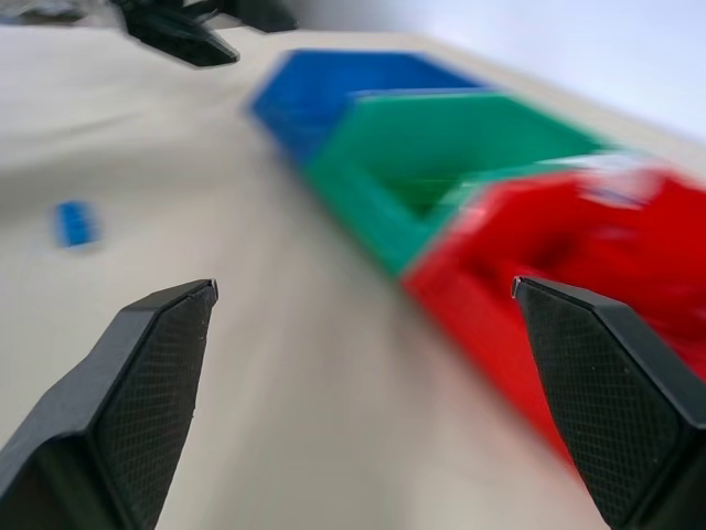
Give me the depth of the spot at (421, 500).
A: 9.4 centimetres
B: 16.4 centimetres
B

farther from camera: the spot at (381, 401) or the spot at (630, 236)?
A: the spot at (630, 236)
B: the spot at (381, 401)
A

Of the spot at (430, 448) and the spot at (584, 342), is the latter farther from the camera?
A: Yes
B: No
B

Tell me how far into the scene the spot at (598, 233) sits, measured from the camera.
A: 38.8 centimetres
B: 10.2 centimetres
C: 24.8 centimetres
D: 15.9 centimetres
C

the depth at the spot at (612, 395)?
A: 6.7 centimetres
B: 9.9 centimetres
A

